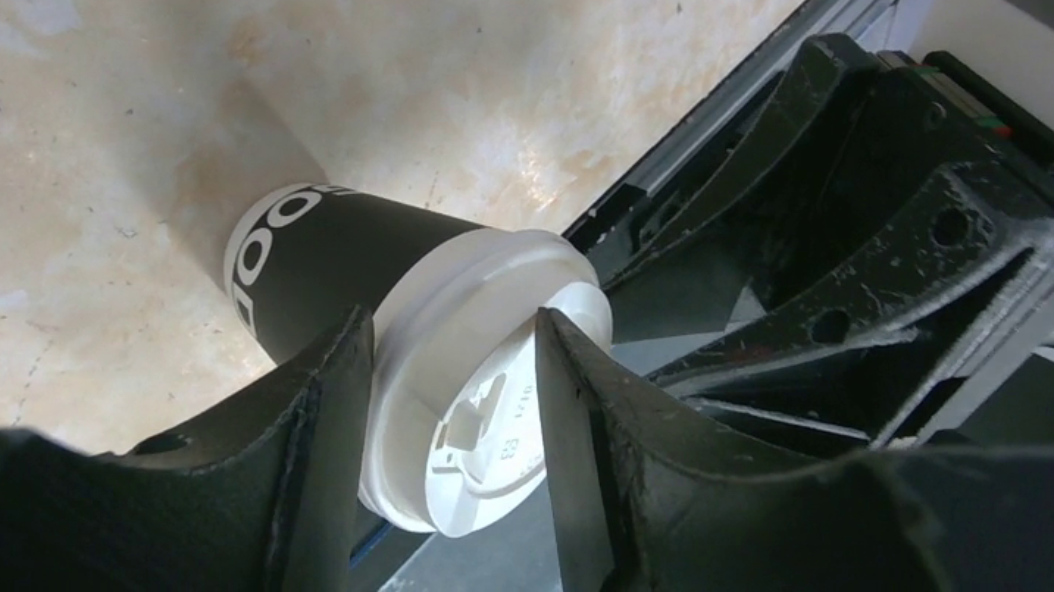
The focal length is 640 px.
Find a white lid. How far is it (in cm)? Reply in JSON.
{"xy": [453, 470], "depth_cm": 15.7}
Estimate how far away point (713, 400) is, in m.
0.169
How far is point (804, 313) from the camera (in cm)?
15.2
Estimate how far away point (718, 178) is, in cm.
19.1
